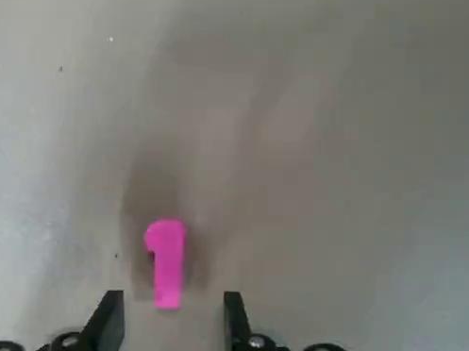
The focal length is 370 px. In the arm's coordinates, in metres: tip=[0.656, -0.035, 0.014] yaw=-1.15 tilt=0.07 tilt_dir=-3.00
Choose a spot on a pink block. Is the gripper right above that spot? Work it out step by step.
Pink block: pixel (166, 234)
Spot straight below the gripper: (176, 301)
Gap right in the picture ≈ -0.004 m
Gap up in the picture ≈ 0.030 m
Picture right, in the arm's axes = (cos(yaw), sin(yaw)) = (cos(-1.15), sin(-1.15)) = (0.408, -0.913)
Picture up, in the arm's axes = (-sin(yaw), cos(yaw)) = (0.913, 0.408)
Move = gap right × picture right + gap up × picture up = -0.004 × (0.408, -0.913) + 0.030 × (0.913, 0.408) = (0.026, 0.016) m
Goal = tip + move = (0.656, -0.035) + (0.026, 0.016) = (0.682, -0.019) m
Distance to move = √(0.026² + 0.016²) = 0.031 m
Lined up (within 0.02 m)? 0.031 ≥ 0.02, so no
